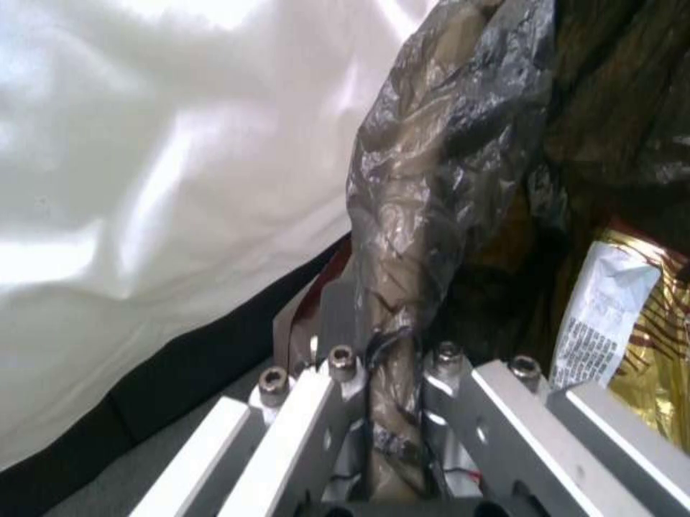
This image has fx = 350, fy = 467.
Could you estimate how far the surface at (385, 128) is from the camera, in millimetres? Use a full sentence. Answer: The range from the camera to the surface at (385, 128) is 122 millimetres.
